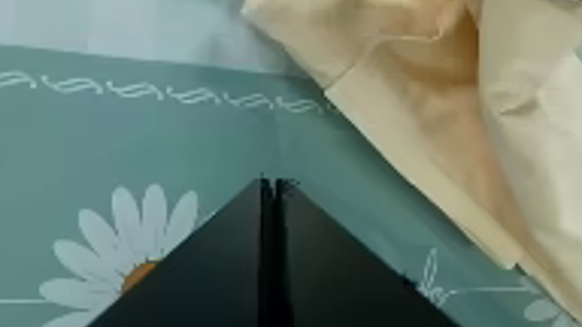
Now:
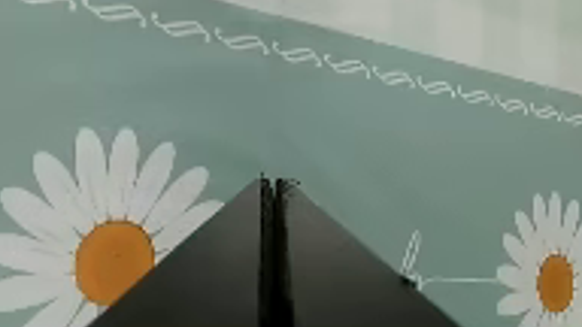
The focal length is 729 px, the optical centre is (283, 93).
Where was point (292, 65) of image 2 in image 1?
[296, 115]
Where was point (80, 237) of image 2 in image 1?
[122, 277]
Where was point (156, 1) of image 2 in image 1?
[169, 77]
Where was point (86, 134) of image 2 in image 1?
[120, 192]
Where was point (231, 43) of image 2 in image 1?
[239, 103]
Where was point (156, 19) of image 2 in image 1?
[171, 92]
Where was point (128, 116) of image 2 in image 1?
[155, 174]
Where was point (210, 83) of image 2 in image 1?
[223, 138]
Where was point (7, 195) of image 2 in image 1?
[59, 246]
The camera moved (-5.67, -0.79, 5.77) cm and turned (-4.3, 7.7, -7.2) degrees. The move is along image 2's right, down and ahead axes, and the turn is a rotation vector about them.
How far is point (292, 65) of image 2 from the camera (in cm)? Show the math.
Same point in image 1: (296, 115)
Lens distortion: small
With the camera's turn undone = (296, 115) rotated by (4.3, -7.7, 7.2) degrees = (198, 56)
Shift in x = 198 - 292 = -94 px
Pixels from centre = 198 - 283 = -85 px
Depth = (focal length * move right - pixels from centre * move ahead) / shift = (729 * (-5.67) - (-85) * 5.77) / (-94) = (-4133.43 - (-490.45)) / (-94) = -3642.98 / (-94) = 38.8 cm
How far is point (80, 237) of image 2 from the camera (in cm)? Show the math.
Same point in image 1: (122, 277)
Lens distortion: small
With the camera's turn undone = (122, 277) rotated by (4.3, -7.7, 7.2) degrees = (0, 198)
Shift in x = 0 - 80 = -80 px
Pixels from centre = 0 - 283 = -283 px
Depth = (focal length * move right - pixels from centre * move ahead) / shift = (729 * (-5.67) - (-283) * 5.77) / (-80) = (-4133.43 - (-1632.91)) / (-80) = -2500.52 / (-80) = 31.3 cm
